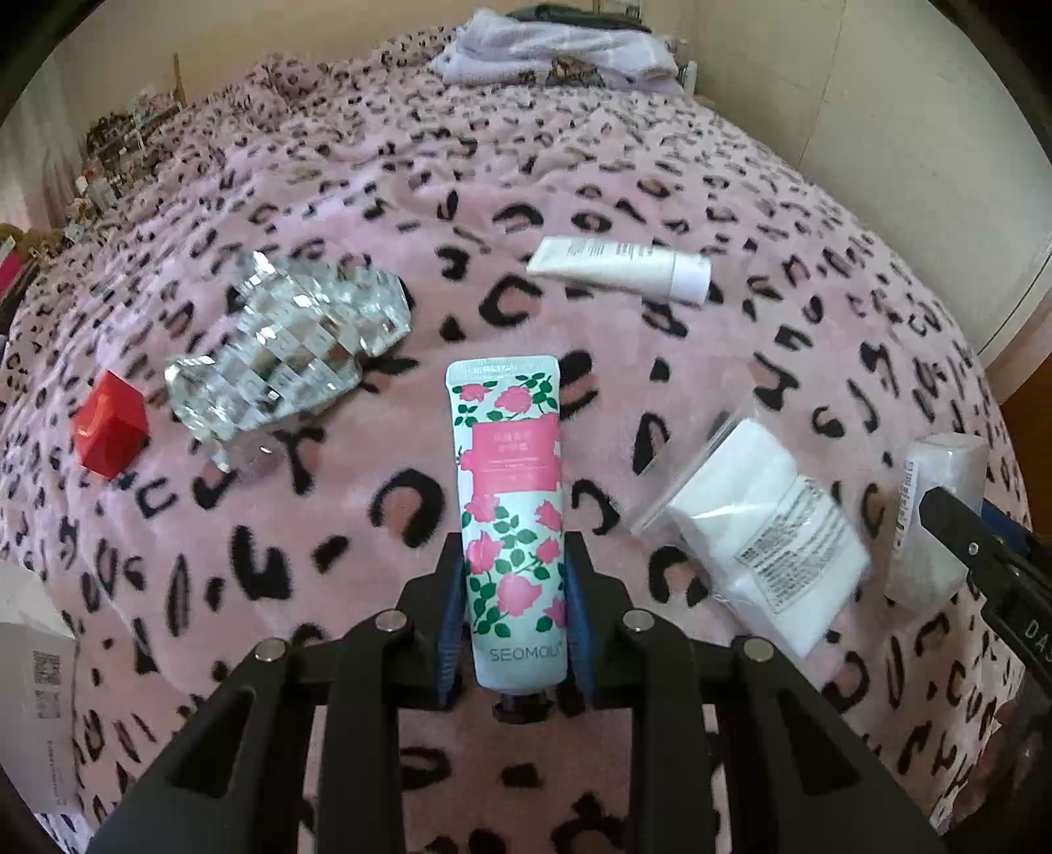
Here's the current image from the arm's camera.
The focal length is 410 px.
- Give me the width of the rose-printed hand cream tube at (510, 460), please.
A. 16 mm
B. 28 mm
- B
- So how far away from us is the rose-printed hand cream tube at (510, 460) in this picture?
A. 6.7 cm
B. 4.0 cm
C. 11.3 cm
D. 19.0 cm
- C
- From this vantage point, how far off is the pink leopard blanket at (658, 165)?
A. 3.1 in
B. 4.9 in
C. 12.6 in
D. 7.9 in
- C
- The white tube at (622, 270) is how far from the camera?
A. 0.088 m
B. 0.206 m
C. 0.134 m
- B
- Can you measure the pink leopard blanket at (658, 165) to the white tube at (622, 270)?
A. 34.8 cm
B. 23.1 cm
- B
